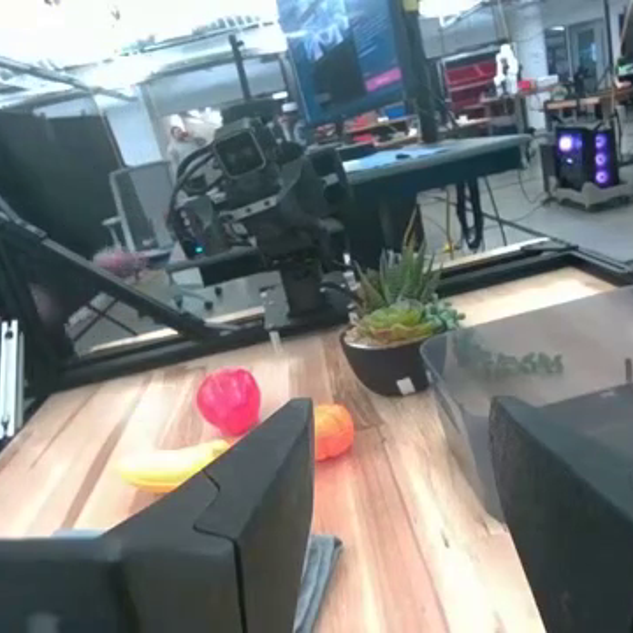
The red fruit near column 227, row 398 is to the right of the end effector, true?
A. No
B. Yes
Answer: A. No
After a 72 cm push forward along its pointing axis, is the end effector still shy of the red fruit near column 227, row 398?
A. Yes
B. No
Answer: B. No
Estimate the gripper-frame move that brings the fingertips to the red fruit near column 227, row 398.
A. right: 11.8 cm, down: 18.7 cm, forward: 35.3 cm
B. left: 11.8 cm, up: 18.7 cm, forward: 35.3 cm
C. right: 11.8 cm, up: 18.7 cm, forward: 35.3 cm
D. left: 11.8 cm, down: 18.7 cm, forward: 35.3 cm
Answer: D. left: 11.8 cm, down: 18.7 cm, forward: 35.3 cm
